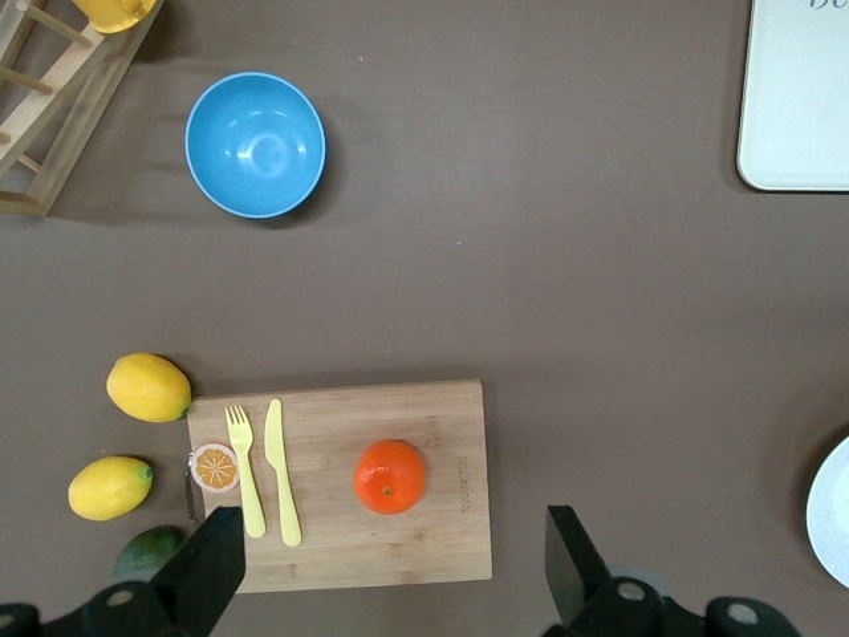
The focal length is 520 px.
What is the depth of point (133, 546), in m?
0.566
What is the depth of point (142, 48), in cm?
52.8
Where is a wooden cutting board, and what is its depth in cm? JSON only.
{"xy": [438, 540], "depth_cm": 58.7}
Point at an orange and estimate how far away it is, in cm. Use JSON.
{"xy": [390, 467], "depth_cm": 52.1}
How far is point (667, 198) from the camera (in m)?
0.545
